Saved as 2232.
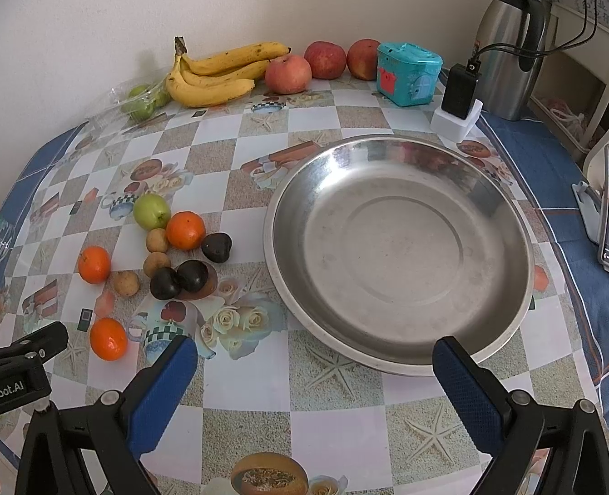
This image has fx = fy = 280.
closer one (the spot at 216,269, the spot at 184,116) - the spot at 216,269
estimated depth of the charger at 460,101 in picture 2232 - 27.6 cm
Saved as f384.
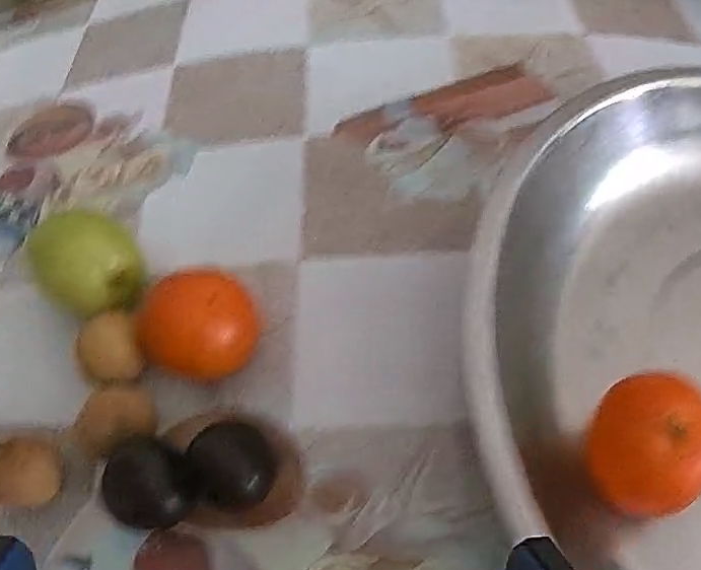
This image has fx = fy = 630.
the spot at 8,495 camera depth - 16.7 cm
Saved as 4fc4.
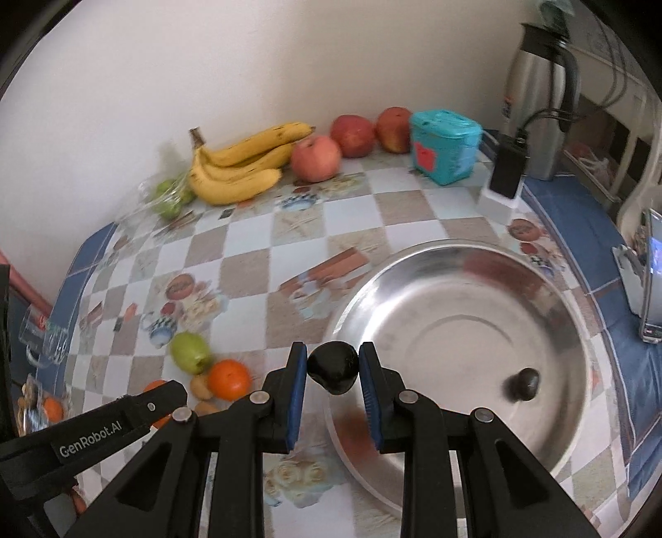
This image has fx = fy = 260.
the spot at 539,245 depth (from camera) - 22.3 cm
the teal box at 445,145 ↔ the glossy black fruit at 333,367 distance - 28.2 cm
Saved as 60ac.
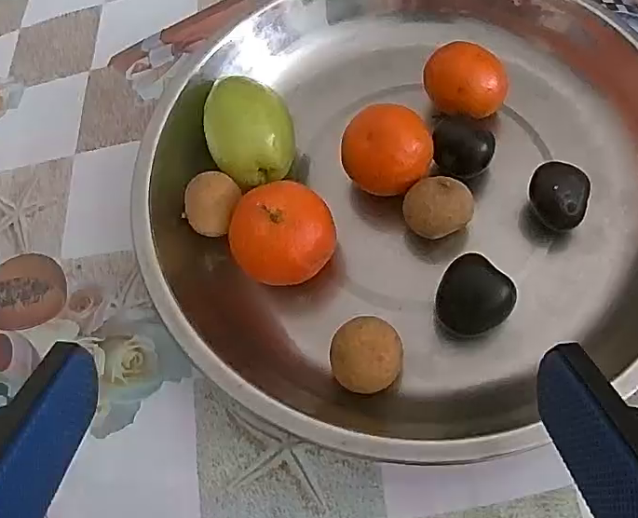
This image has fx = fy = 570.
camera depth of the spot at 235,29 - 25.0 cm
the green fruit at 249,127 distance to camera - 22.2 cm
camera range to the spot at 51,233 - 25.5 cm
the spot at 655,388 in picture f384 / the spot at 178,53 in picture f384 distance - 26.3 cm
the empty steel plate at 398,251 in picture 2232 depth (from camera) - 23.2 cm
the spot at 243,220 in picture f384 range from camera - 23.2 cm
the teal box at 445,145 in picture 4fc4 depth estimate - 24.9 cm
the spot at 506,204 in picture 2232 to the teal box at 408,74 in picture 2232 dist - 22.5 cm
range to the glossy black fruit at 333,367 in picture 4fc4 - 11.7 cm
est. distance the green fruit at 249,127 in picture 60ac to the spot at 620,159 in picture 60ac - 16.0 cm
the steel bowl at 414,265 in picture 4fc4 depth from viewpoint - 21.3 cm
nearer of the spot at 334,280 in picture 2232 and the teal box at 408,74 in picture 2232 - the spot at 334,280 in picture 2232
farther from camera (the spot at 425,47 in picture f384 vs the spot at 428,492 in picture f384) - the spot at 425,47 in picture f384
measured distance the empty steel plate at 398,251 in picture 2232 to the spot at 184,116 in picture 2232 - 38.6 cm
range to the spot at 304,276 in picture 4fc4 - 25.9 cm
